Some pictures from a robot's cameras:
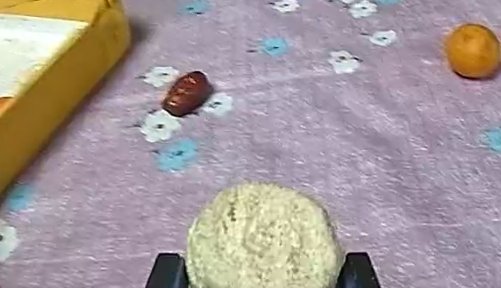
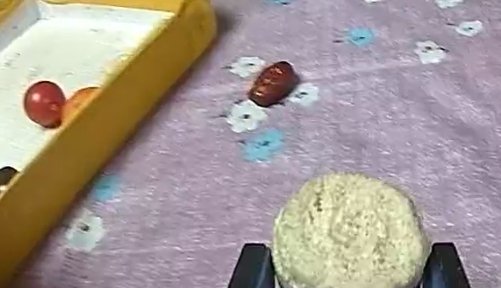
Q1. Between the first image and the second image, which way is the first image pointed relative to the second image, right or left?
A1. right

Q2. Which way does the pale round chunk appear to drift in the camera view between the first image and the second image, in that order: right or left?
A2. right

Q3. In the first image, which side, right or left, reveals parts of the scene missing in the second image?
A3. right

